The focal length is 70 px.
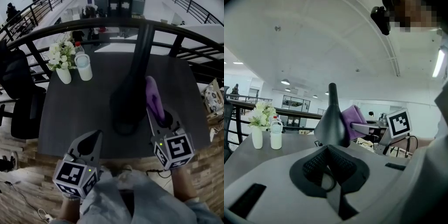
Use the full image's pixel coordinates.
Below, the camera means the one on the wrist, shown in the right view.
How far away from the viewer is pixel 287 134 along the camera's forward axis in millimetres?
604

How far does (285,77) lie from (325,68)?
9.935ft

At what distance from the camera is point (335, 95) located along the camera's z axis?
303 mm

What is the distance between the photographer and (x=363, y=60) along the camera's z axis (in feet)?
7.899

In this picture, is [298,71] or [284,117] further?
[284,117]

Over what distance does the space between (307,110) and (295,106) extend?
1362mm

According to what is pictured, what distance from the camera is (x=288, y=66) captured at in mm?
2749

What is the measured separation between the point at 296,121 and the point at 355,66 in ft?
24.547

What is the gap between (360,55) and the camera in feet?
7.140

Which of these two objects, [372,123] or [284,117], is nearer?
[372,123]

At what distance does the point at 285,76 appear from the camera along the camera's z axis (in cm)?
355.5

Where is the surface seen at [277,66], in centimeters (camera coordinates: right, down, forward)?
(-322.5, -263.4, 239.8)

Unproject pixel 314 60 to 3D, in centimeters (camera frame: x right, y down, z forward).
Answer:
(-101.8, -259.6, 269.5)

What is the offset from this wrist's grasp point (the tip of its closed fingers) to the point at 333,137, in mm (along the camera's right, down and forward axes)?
(-1, 27, 93)

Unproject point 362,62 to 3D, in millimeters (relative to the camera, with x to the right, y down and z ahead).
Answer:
(1266, -2242, 2562)

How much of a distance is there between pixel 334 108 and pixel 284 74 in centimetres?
523.4

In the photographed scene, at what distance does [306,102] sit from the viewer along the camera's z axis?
6.901m

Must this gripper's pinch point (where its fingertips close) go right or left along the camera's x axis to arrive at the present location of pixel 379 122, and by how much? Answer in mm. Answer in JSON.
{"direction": "right", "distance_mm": 148}

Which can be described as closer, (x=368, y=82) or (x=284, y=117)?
(x=368, y=82)

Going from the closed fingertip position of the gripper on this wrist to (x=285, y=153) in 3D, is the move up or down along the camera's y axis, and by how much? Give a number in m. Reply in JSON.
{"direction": "down", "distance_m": 0.246}

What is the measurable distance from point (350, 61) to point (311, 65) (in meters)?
2.035

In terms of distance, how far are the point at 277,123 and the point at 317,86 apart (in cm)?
561.5

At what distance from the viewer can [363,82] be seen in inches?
154.82

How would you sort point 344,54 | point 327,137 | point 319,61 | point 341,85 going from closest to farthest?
point 327,137 < point 344,54 < point 319,61 < point 341,85

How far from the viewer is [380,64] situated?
2343 mm

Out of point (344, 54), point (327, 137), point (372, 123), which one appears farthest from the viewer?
point (344, 54)

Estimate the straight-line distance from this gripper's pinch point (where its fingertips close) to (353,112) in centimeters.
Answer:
15.8
